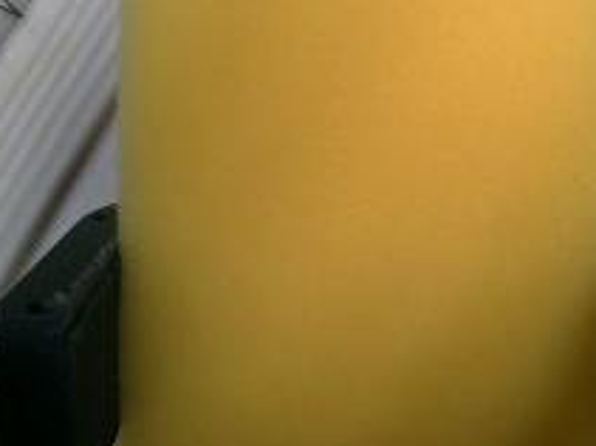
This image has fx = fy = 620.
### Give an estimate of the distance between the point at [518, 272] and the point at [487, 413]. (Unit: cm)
1.8 cm

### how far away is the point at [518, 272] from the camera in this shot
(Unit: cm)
7.4 cm

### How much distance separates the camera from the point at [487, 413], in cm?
7.6 cm

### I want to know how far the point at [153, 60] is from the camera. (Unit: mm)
73 mm

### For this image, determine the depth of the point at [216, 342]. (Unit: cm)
7.6 cm

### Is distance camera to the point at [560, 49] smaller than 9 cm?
Yes

